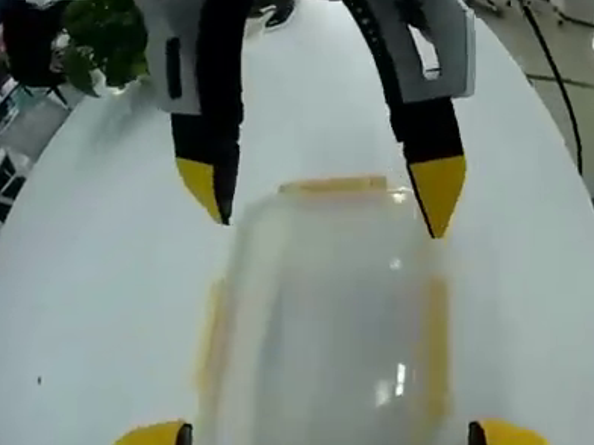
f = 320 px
**What's the z-distance of the surface at <220, 347> from the camera in mm? Answer in a sentence.**
Along the camera's viewing axis, the surface at <220, 347> is 228 mm out.

**how much farther is the surface at <125, 49> compared to the surface at <228, 229>
Measure in mm. Answer in a sentence.**
Seen from the camera, the surface at <125, 49> lies further off than the surface at <228, 229> by about 154 mm.

**Depth estimate for the surface at <208, 291>, please. Measure in mm. Answer in a sentence.**
From the look of it, the surface at <208, 291> is 261 mm from the camera.

**How long would a straight line from the surface at <228, 229> to the surface at <202, 265> be in mm? Answer in a sentence.**
The distance from the surface at <228, 229> to the surface at <202, 265> is 40 mm.

**Given the surface at <564, 233> and the surface at <202, 265>, return the one farther from the camera. Answer in a sentence.**
When the surface at <564, 233> and the surface at <202, 265> are compared by camera distance, the farther is the surface at <202, 265>.

**Find the distance between the surface at <422, 323> and the camera. Measure in mm. Answer in a sentence.**
The photo places the surface at <422, 323> at a depth of 189 mm.

